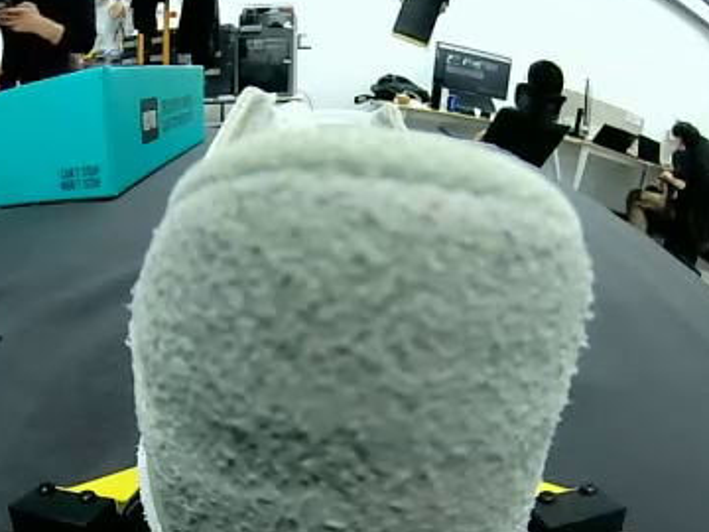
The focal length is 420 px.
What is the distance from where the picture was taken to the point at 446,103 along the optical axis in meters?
2.611

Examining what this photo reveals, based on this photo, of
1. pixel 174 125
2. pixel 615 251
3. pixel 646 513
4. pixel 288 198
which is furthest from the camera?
pixel 174 125

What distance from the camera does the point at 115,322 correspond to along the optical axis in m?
0.193

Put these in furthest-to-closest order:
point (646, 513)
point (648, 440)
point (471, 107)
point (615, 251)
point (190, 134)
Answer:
point (471, 107) > point (190, 134) > point (615, 251) > point (648, 440) > point (646, 513)

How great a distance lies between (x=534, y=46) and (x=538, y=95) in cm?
147.0

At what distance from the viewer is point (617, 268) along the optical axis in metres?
0.345

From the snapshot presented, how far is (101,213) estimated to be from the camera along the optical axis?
1.117 feet

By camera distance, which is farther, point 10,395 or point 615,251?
point 615,251

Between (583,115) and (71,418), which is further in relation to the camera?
(583,115)

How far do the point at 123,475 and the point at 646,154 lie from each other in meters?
3.849

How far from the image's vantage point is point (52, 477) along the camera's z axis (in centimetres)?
10.4

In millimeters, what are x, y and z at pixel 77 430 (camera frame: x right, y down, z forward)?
(-107, 62, 126)

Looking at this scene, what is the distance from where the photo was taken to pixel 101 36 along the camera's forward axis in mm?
2484

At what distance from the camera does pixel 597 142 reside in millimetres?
2728

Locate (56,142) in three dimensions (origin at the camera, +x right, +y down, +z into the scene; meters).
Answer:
(-0.306, -0.139, 0.340)

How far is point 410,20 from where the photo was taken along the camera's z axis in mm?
205

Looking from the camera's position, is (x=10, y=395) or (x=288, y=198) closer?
(x=288, y=198)

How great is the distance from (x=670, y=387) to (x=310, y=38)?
2.963m

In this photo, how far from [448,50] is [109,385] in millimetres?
3110

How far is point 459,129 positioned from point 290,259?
2782mm

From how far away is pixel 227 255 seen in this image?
42mm

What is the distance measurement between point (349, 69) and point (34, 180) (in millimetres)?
2719

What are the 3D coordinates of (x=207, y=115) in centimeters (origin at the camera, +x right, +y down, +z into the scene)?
(-106.3, -114.8, 282.9)
